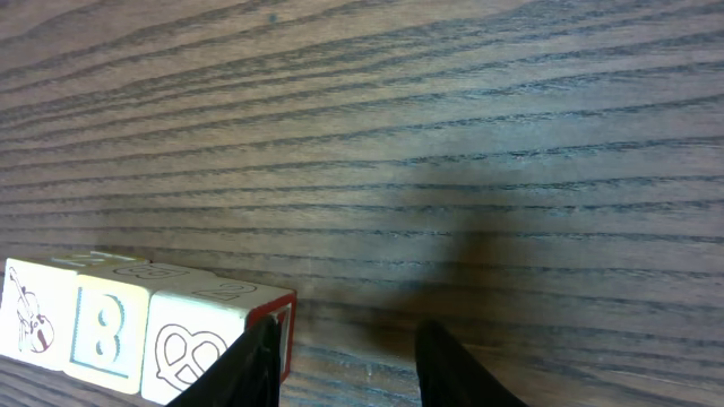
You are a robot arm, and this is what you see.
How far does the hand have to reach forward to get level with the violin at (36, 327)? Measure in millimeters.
12 mm ahead.
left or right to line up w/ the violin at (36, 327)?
Left!
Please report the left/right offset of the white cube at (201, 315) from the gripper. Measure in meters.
My estimate is 0.041 m left.
